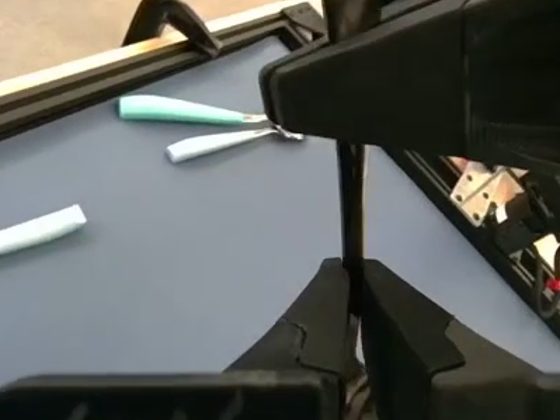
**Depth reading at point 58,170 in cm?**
32.2cm, roughly.

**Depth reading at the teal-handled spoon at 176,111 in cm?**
38.7cm, roughly.

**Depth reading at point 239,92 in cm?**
45.6cm, roughly.

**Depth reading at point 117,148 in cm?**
35.4cm, roughly.

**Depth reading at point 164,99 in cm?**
38.5cm, roughly.

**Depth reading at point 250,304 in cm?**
34.4cm, roughly.

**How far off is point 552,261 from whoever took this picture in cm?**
Its depth is about 54.0cm.

